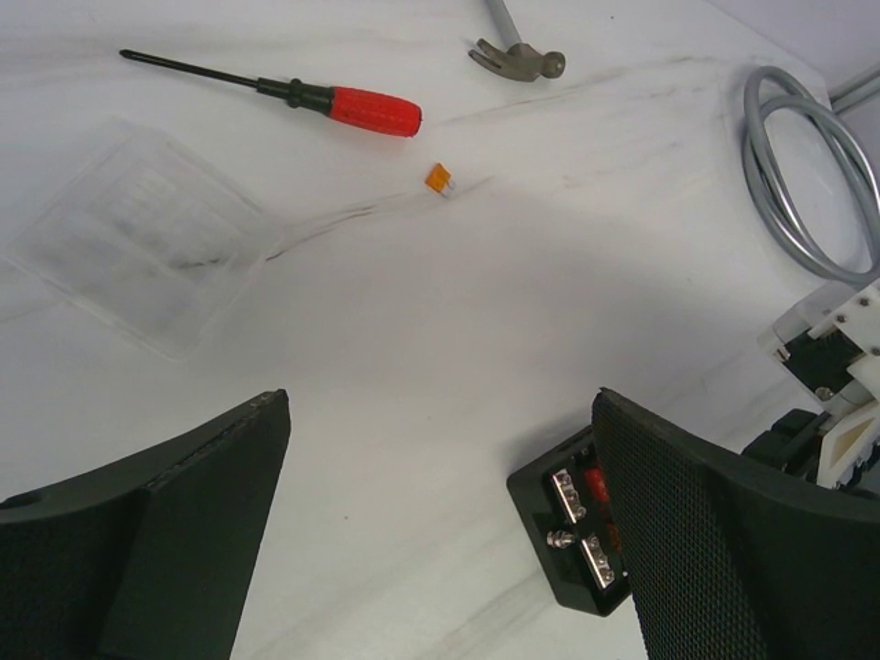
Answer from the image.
> What distance is the red-handled screwdriver seen at (371, 110) from the robot's fingertips? I need it in cm. Tell me briefly.
About 23.3 cm straight-line.
